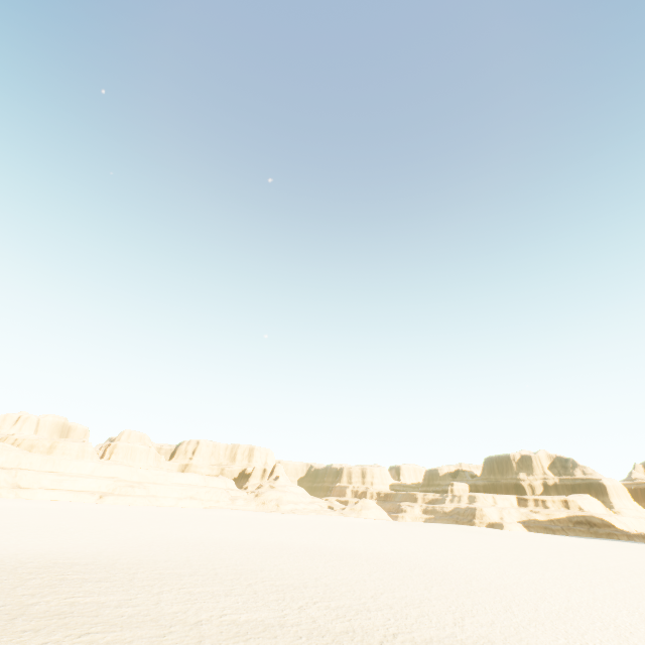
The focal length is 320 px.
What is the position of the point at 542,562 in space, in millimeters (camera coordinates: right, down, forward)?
(19023, 20764, 27859)

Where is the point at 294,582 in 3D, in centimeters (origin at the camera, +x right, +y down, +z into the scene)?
(-128, 1197, 1488)

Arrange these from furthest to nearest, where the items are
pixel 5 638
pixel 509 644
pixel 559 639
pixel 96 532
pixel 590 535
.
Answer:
pixel 590 535 > pixel 96 532 > pixel 559 639 > pixel 509 644 > pixel 5 638

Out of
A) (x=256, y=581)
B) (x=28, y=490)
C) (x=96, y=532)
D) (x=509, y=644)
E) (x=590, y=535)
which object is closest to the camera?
(x=509, y=644)

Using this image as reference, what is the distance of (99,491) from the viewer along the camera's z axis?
68.8 metres

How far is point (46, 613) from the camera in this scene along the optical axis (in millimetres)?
9195

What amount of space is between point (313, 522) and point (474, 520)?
4148 cm

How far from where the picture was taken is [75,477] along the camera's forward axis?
69.2m

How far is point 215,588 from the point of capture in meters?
13.0

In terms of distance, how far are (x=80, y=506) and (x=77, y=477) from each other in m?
18.3

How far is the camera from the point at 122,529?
96.9ft

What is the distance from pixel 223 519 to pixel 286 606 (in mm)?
48596

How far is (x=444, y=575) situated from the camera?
1889cm

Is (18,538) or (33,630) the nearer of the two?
(33,630)

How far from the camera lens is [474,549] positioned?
113ft

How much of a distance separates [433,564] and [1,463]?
267ft

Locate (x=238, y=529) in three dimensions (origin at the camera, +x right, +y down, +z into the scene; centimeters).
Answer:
(-977, 2404, 3744)

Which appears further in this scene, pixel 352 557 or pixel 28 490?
pixel 28 490

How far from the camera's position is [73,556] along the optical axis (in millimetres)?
16734

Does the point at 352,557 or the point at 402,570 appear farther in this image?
the point at 352,557

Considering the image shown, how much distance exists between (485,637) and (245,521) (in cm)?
5005

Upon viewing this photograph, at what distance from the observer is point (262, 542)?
27.6m

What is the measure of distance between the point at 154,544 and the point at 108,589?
12670 mm
